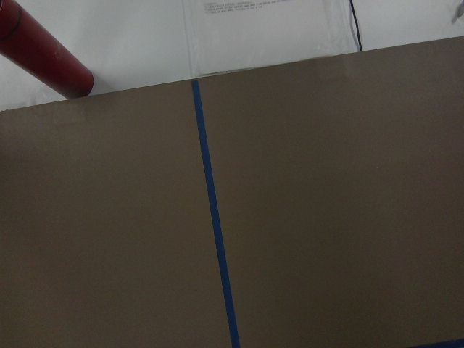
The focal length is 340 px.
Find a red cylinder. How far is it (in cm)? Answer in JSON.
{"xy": [27, 45], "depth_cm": 42.2}
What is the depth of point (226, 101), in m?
0.461
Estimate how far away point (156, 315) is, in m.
0.429
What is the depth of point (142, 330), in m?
0.427
